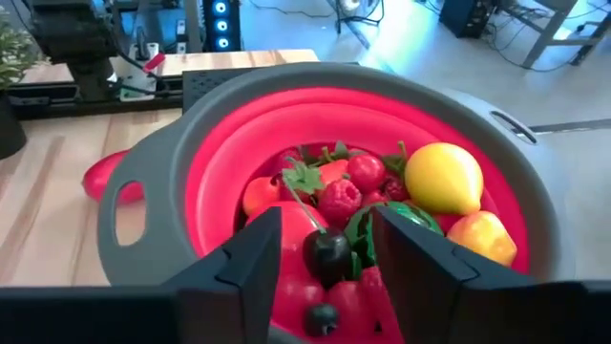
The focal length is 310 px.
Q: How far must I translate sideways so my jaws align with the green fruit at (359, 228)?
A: Right by 0.018 meters.
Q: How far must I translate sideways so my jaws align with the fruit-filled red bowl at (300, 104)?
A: Left by 0.013 meters.
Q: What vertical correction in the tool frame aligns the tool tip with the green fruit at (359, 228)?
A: Down by 0.029 meters.
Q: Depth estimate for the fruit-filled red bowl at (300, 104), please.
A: Around 0.227 meters.
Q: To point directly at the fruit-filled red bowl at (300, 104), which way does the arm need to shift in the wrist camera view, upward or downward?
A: Up.
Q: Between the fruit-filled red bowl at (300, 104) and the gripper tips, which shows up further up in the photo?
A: The fruit-filled red bowl at (300, 104).
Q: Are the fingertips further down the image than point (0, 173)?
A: Yes.
